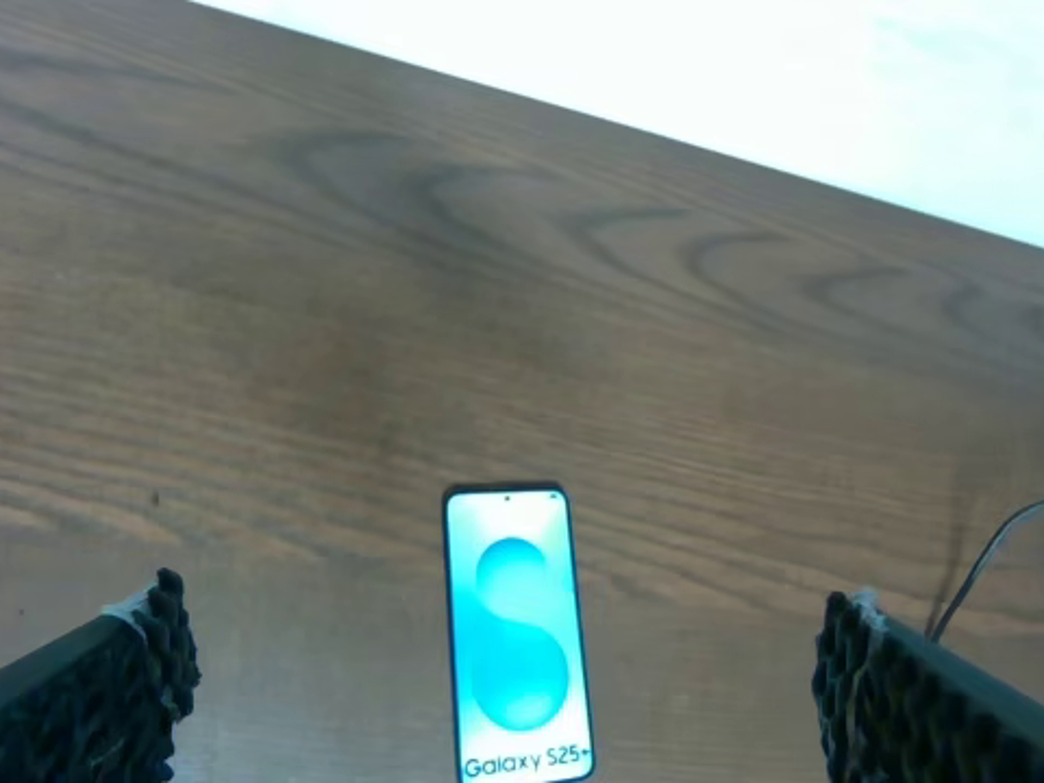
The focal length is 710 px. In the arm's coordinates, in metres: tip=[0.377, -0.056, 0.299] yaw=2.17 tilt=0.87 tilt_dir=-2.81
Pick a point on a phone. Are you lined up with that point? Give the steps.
Phone: pixel (523, 721)
Where the gripper would land, going straight down: (336, 662)
Offset right in the image ≈ 0.099 m
Offset up in the image ≈ -0.029 m
Image right, in the arm's axes = (cos(yaw), sin(yaw)) = (cos(2.17), sin(2.17)) = (-0.564, 0.826)
Image up, in the arm's axes = (-sin(yaw), cos(yaw)) = (-0.826, -0.564)
Move = offset right * image right + offset up * image up = 0.099 * (-0.564, 0.826) + (-0.029) * (-0.826, -0.564) = (-0.032, 0.098) m
New position = tip + move = (0.377, -0.056) + (-0.032, 0.098) = (0.345, 0.042) m
Length of the move = sqrt((-0.032)^2 + 0.098^2) = 0.103 m
Lined up (within 0.02 m)? 0.103 >= 0.02, so no
